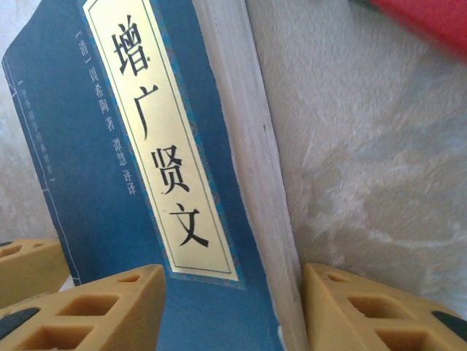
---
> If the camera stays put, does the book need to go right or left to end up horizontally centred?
right
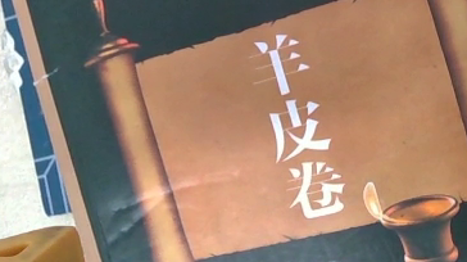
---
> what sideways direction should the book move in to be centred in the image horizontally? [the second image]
left
